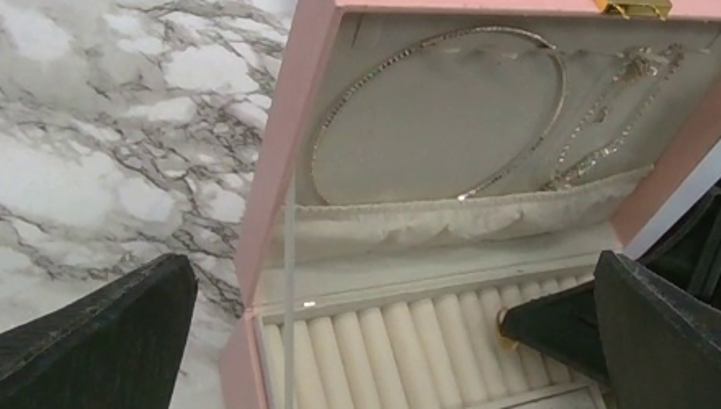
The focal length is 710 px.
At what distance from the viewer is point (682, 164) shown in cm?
35.6

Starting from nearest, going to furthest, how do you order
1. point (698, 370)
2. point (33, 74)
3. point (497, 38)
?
1. point (698, 370)
2. point (497, 38)
3. point (33, 74)

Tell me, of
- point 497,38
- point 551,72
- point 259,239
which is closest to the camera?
point 497,38

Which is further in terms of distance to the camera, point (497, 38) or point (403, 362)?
point (403, 362)

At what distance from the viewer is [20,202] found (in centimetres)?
39.3

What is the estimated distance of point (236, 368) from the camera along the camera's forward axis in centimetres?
35.2

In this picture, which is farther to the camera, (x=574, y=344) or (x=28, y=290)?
(x=28, y=290)

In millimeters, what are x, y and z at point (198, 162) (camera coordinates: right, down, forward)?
(-96, -25, 436)

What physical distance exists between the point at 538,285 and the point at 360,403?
0.124 m

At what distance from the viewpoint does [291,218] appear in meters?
0.298

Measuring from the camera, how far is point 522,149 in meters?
0.321

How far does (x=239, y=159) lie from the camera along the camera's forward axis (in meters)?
0.446

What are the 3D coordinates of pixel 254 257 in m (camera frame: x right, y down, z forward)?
(-0.045, 0.023, 0.312)

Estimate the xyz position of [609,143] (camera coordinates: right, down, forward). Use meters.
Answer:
(0.123, -0.030, 0.339)

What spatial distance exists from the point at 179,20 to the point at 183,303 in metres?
0.371

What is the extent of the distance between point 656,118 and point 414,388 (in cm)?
17.7

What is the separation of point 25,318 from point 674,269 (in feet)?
1.022

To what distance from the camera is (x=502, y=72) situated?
0.271 meters

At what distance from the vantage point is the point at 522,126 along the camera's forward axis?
307 mm

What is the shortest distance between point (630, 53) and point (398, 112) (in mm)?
102

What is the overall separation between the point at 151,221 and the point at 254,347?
12.1 cm

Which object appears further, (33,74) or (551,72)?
(33,74)

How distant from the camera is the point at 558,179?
0.348 m
